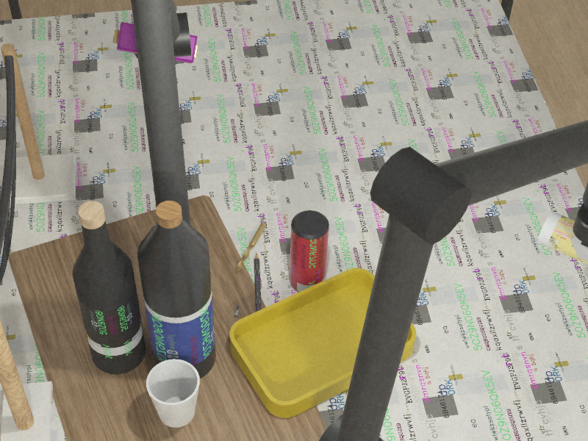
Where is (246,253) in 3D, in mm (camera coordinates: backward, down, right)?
(-1565, 51, -72)

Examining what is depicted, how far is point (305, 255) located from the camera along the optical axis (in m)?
1.456

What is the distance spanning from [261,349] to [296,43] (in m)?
0.674

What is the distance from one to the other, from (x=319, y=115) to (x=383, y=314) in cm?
85.5

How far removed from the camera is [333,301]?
151.5 cm

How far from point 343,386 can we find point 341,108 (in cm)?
56.6

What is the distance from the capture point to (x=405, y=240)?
89.3 cm

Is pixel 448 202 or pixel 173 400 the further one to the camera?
pixel 173 400

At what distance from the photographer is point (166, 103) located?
1.246 meters

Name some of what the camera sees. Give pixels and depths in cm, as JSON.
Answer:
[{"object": "bottle", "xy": [107, 296], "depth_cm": 129.6}]

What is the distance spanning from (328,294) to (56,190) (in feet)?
1.531

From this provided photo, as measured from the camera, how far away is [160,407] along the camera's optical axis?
4.365ft

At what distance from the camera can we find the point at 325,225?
1440mm

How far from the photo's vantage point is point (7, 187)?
1.354m

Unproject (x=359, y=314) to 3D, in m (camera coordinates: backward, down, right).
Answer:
(-1.500, 0.137, 0.095)

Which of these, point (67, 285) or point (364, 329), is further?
point (67, 285)

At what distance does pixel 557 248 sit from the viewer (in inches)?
54.96

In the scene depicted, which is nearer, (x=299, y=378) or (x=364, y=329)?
(x=364, y=329)
